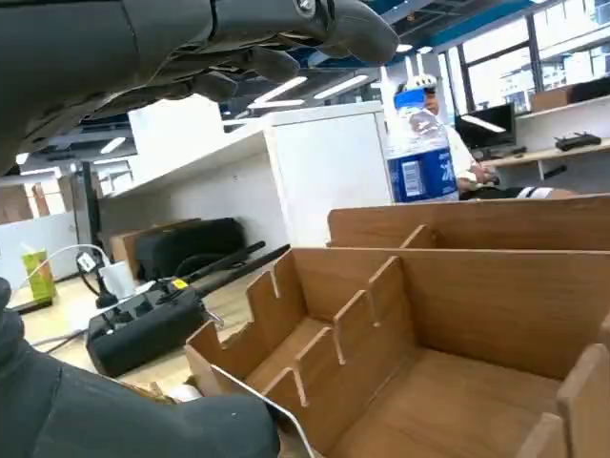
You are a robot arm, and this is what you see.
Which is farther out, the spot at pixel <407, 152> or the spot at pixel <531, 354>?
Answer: Probably the spot at pixel <407, 152>.
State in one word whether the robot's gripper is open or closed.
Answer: Open
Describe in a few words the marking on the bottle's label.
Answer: A white barcode panel on blue
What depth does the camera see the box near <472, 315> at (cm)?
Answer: I'd estimate 19.2 centimeters.
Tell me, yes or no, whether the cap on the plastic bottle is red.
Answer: No, it's blue.
